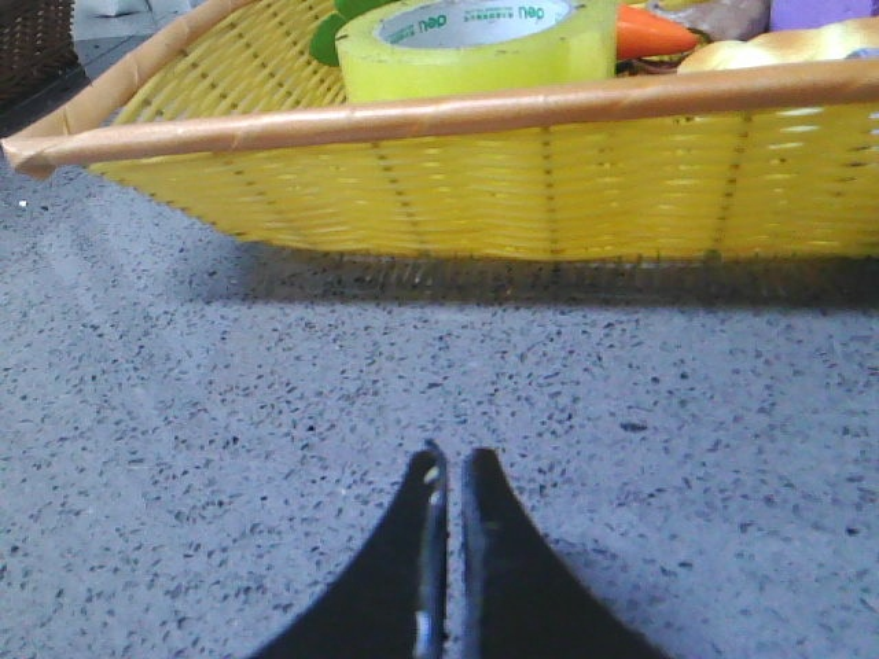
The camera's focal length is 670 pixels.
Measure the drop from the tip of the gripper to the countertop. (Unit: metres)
0.037 metres
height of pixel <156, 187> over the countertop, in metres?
0.046 metres
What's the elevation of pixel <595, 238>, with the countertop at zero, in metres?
0.019 metres
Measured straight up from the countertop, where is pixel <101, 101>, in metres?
0.062 metres
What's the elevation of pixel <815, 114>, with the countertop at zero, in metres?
0.066 metres
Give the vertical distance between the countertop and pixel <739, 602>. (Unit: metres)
0.000 metres
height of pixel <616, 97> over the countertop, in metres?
0.074 metres
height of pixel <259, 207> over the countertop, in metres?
0.034 metres
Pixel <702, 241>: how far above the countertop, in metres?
0.017 metres
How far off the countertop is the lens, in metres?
0.134 metres
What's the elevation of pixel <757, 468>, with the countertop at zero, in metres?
0.000 metres
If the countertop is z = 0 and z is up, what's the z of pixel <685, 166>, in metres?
0.051 metres
